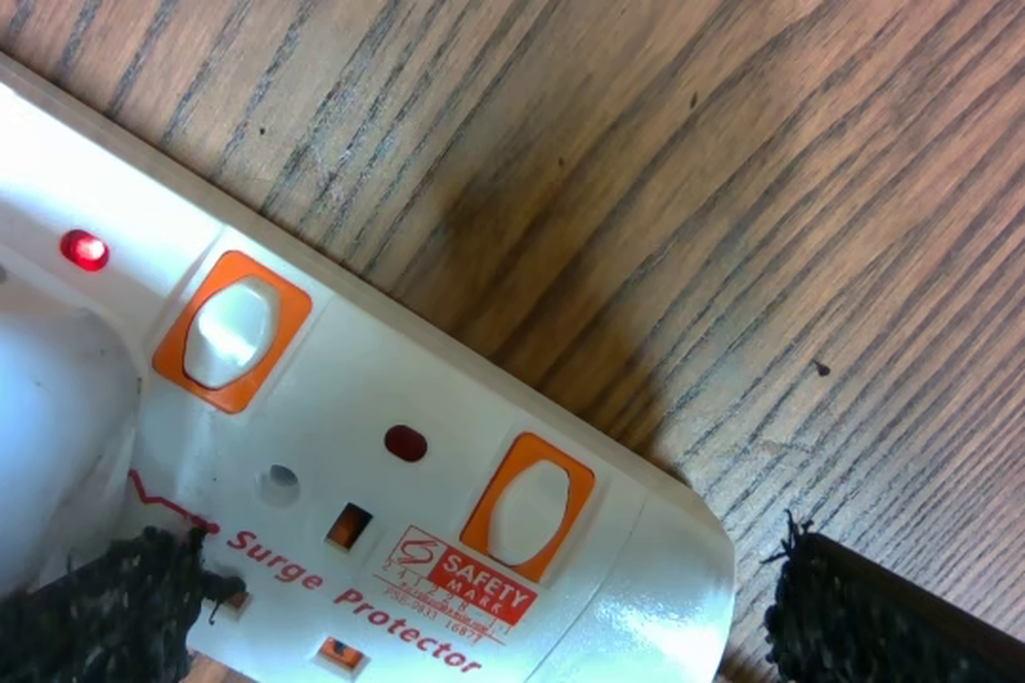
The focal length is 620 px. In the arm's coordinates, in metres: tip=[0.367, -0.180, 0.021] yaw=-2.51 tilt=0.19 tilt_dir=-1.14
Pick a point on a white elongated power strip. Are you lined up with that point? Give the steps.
White elongated power strip: pixel (460, 543)
Going straight down, the gripper lands at: (487, 540)
Offset right in the picture ≈ -0.005 m
Offset up in the picture ≈ 0.000 m
Picture right, in the arm's axes = (cos(yaw), sin(yaw)) = (cos(-2.51), sin(-2.51)) = (-0.807, -0.590)
Picture up, in the arm's axes = (-sin(yaw), cos(yaw)) = (0.590, -0.807)
Move = offset right × picture right + offset up × picture up = -0.005 × (-0.807, -0.590) + 0.000 × (0.590, -0.807) = (0.004, 0.003) m
Goal = tip + move = (0.367, -0.180) + (0.004, 0.003) = (0.371, -0.177) m
Distance to move = √(0.004² + 0.003²) = 0.005 m
Lined up (within 0.02 m)? 0.005 < 0.02, so yes
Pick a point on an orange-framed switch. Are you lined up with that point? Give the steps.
Orange-framed switch: pixel (249, 296)
Going straight down, the gripper lands at: (487, 540)
Offset right in the picture ≈ -0.038 m
Offset up in the picture ≈ 0.040 m
Picture right, in the arm's axes = (cos(yaw), sin(yaw)) = (cos(-2.51), sin(-2.51)) = (-0.807, -0.590)
Picture up, in the arm's axes = (-sin(yaw), cos(yaw)) = (0.590, -0.807)
Move = offset right × picture right + offset up × picture up = -0.038 × (-0.807, -0.590) + 0.040 × (0.590, -0.807) = (0.054, -0.010) m
Goal = tip + move = (0.367, -0.180) + (0.054, -0.010) = (0.421, -0.190) m
Distance to move = √(0.054² + (-0.010)²) = 0.055 m
Lined up (within 0.02 m)? 0.055 ≥ 0.02, so no
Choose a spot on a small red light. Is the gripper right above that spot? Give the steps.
Small red light: pixel (84, 247)
Going straight down, the gripper lands at: (487, 540)
Offset right in the picture ≈ -0.060 m
Offset up in the picture ≈ 0.048 m
Picture right, in the arm's axes = (cos(yaw), sin(yaw)) = (cos(-2.51), sin(-2.51)) = (-0.807, -0.590)
Picture up, in the arm's axes = (-sin(yaw), cos(yaw)) = (0.590, -0.807)
Move = offset right × picture right + offset up × picture up = -0.060 × (-0.807, -0.590) + 0.048 × (0.590, -0.807) = (0.077, -0.003) m
Goal = tip + move = (0.367, -0.180) + (0.077, -0.003) = (0.444, -0.183) m
Distance to move = √(0.077² + (-0.003)²) = 0.077 m
Lined up (within 0.02 m)? 0.077 ≥ 0.02, so no
